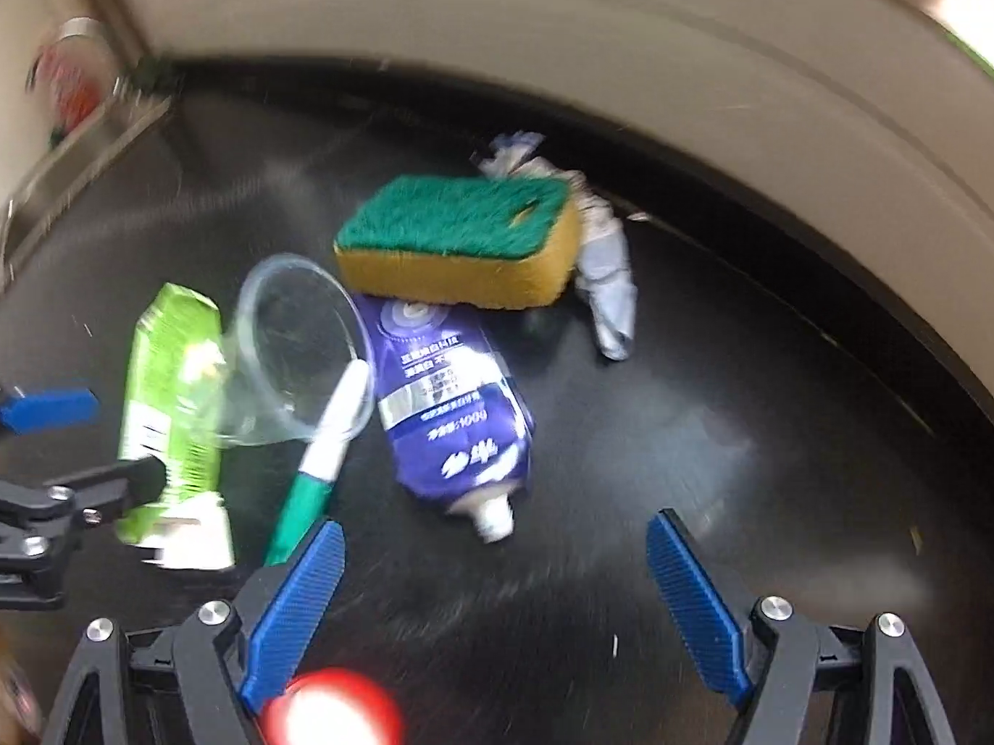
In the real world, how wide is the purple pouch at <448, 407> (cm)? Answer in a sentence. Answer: Edge to edge, the purple pouch at <448, 407> spans 5.2 centimeters.
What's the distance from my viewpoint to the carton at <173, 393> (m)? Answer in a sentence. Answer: The depth of the carton at <173, 393> is 0.153 meters.
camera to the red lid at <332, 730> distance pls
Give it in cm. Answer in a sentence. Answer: The camera sees the red lid at <332, 730> at a depth of 12.5 centimeters.
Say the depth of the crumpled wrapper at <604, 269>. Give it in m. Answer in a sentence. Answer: Looking through the camera, the crumpled wrapper at <604, 269> is about 0.181 meters away.
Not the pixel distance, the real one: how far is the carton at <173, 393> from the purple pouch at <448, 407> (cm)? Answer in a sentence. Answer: The estimated distance from the purple pouch at <448, 407> to the carton at <173, 393> is 12.0 centimeters.
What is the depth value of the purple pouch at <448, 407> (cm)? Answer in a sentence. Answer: The z-distance from the camera to the purple pouch at <448, 407> is 15.8 centimeters.
